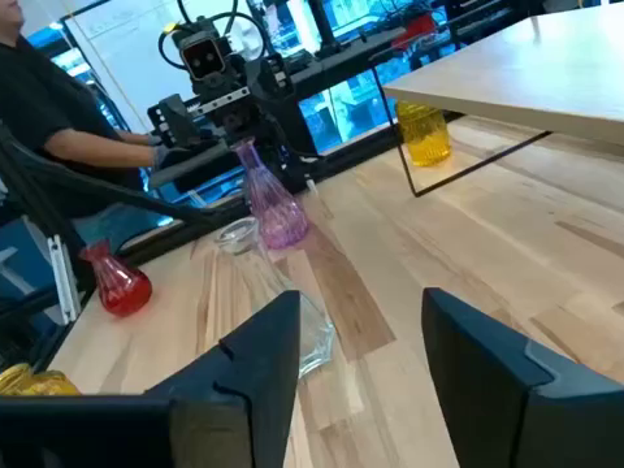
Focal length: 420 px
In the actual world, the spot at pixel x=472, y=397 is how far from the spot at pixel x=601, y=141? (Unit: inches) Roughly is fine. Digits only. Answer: 7
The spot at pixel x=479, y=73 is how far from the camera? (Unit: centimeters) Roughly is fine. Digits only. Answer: 35
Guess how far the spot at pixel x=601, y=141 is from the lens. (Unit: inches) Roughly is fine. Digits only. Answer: 8
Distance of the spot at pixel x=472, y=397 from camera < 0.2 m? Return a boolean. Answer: True
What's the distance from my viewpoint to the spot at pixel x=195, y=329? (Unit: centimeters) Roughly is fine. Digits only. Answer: 48
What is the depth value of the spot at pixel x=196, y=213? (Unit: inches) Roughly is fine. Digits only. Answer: 29
